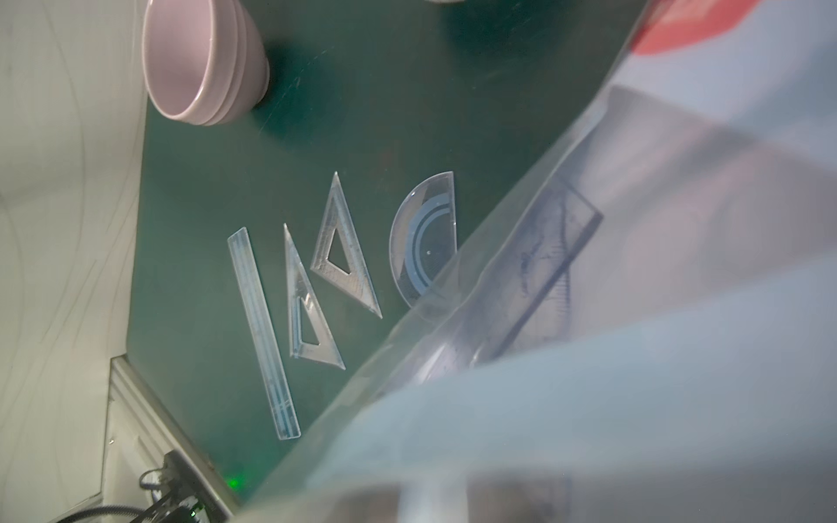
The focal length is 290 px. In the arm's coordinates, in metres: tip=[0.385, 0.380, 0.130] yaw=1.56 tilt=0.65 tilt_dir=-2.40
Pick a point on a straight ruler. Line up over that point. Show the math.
Straight ruler: at (263, 335)
Going straight down, the gripper lands at: (508, 336)
Gap right in the image: about -0.257 m
Gap up in the image: about -0.032 m
Image right, in the arm's axes = (cos(yaw), sin(yaw)) = (cos(1.56), sin(1.56)) = (0.011, 1.000)
Image up, in the arm's axes = (-sin(yaw), cos(yaw)) = (-1.000, 0.011)
Move = gap right * image right + gap up * image up = -0.257 * (0.011, 1.000) + (-0.032) * (-1.000, 0.011) = (0.029, -0.257) m
New position = tip + move = (0.385, 0.380) + (0.029, -0.257) = (0.414, 0.123) m
Distance to move = sqrt(0.029^2 + (-0.257)^2) = 0.259 m
Lined up before moving (within 0.02 m)? 0.259 >= 0.02, so no
